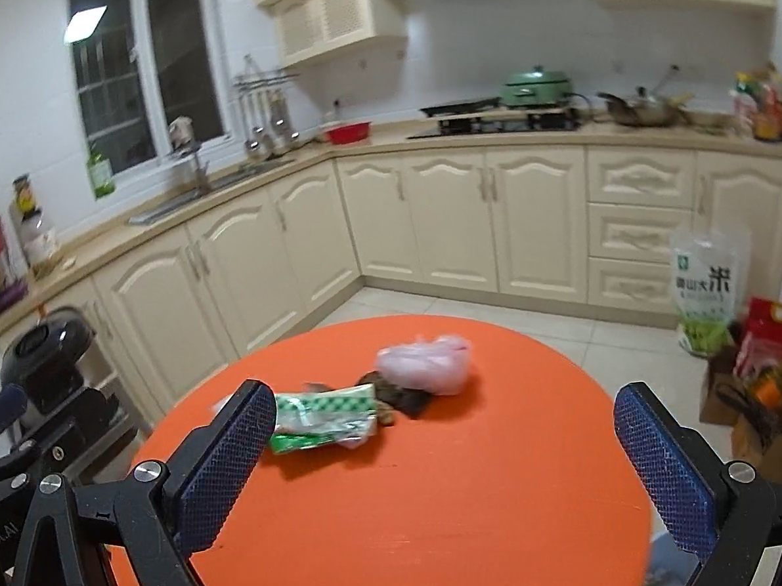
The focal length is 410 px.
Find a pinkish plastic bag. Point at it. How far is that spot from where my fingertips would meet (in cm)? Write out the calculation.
Where the fingertips would meet: at (445, 382), depth ≈ 12.9 cm
Pinkish plastic bag: at (433, 367), depth ≈ 40.0 cm
Ahead = object depth - fingertip depth = 40.0 - 12.9 = 27.1 cm
Right of the fingertips ≈ -1.0 cm
Down from the fingertips ≈ 6.0 cm
Total distance = √(ahead² + right² + down²) = √(27.1² + (-1.0)² + 6.0²) = 27.8 cm
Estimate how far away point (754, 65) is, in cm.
120.7
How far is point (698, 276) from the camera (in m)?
1.199
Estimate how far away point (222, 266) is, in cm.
138.7
